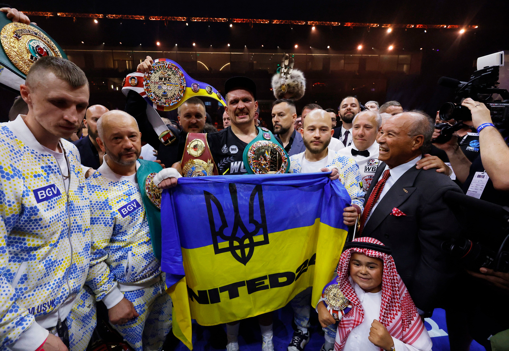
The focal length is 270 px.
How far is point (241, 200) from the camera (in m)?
1.273
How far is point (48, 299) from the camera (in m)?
0.896
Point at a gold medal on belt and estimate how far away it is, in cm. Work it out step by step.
Position in the image: (165, 83)
Opposite edges: (160, 60), (169, 105)
Apparent span = √((169 − 160)² + (105 − 60)²) = 46 px
Physical span ≈ 23.7 cm
Distance from the camera = focal length × physical span ÷ apparent span = 270 × 23.7 ÷ 46 = 139.1 cm
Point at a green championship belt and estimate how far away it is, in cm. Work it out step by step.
Position in the image: (151, 200)
Opposite edges: (146, 160), (159, 259)
Apparent span = √((159 − 146)² + (259 − 160)²) = 100 px
Physical span ≈ 46.6 cm
Distance from the camera = focal length × physical span ÷ apparent span = 270 × 46.6 ÷ 100 = 125.8 cm
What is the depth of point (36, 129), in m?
0.903
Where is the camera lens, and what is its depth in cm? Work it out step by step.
Position in the image: (469, 253)
Opposite edges: (442, 243), (493, 264)
Apparent span = √((493 − 442)² + (264 − 243)²) = 55 px
Physical span ≈ 22.8 cm
Distance from the camera = focal length × physical span ÷ apparent span = 270 × 22.8 ÷ 55 = 111.9 cm
